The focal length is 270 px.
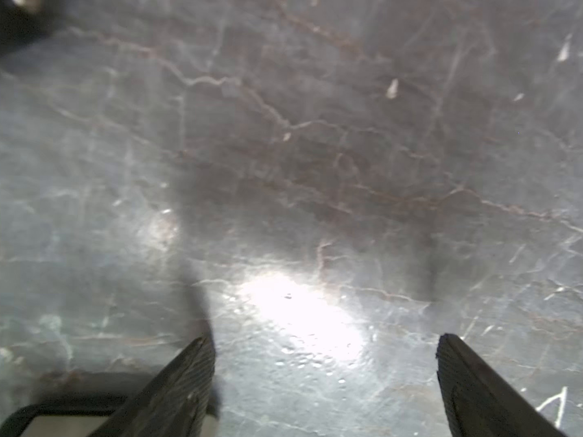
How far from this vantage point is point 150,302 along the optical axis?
96 mm

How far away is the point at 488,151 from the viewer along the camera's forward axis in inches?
3.13

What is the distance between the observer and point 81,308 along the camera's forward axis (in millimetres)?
96

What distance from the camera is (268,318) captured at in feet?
0.33

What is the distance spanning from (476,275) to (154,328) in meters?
0.12

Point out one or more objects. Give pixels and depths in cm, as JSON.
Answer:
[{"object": "loose car key", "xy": [62, 424], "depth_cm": 10.4}]

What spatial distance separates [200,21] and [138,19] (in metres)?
0.01

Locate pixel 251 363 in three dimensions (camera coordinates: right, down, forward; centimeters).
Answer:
(-1.4, 5.0, 10.8)

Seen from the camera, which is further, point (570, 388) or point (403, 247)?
point (570, 388)

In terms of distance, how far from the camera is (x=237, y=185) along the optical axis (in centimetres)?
8.2

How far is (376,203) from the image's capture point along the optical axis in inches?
3.35

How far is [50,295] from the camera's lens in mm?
93

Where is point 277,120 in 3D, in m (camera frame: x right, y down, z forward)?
(-0.003, -0.026, 0.075)

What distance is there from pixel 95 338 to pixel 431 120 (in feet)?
0.41

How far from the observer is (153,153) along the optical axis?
7.8 cm

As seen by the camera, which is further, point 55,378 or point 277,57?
point 55,378

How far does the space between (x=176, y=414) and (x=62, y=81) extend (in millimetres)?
86

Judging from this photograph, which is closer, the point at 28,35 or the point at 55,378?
the point at 28,35
